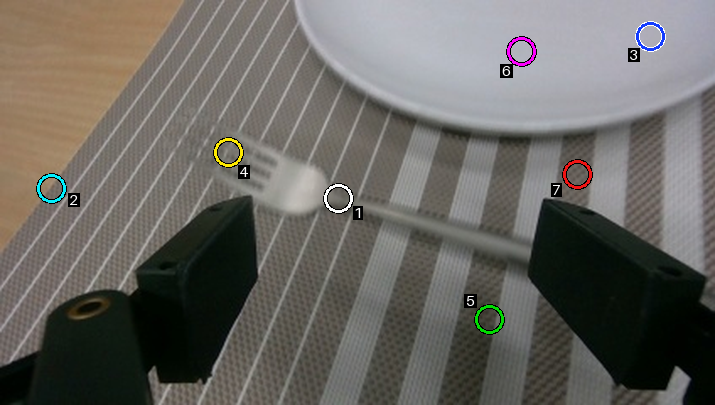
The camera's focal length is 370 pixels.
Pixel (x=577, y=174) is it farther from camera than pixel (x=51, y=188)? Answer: No.
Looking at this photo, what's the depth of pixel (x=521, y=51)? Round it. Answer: 16 cm.
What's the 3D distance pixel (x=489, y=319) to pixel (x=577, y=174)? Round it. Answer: 6 cm.
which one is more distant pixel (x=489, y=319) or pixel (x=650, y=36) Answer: Pixel (x=650, y=36).
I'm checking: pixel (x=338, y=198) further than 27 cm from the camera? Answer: No.
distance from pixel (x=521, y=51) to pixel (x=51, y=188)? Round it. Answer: 22 cm.
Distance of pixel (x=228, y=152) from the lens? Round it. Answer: 16 cm.
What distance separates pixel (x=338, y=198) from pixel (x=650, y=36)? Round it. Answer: 15 cm.
